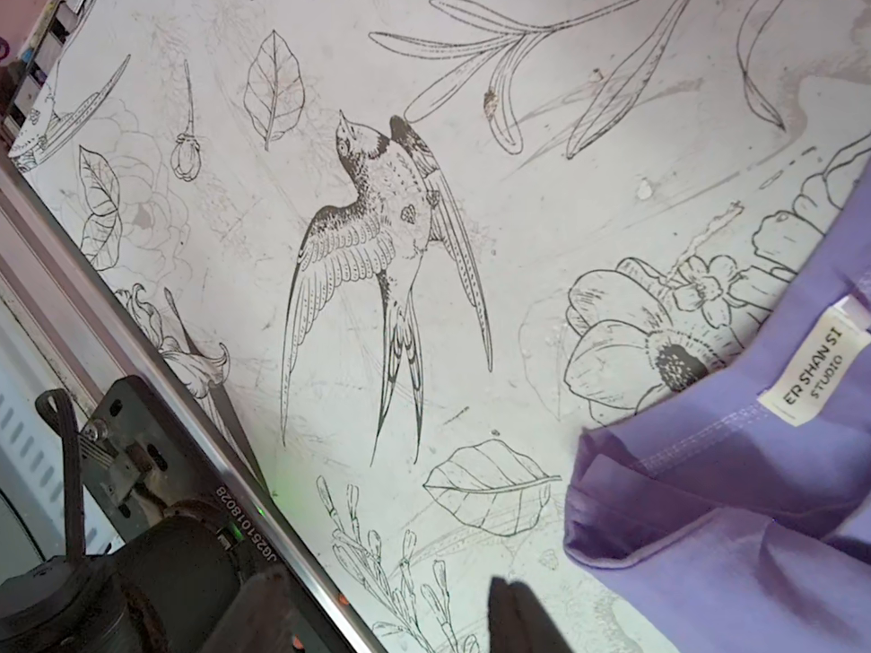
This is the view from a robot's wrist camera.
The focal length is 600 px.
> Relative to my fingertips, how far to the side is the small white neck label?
15.5 centimetres to the right
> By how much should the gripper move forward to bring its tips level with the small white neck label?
11.4 centimetres
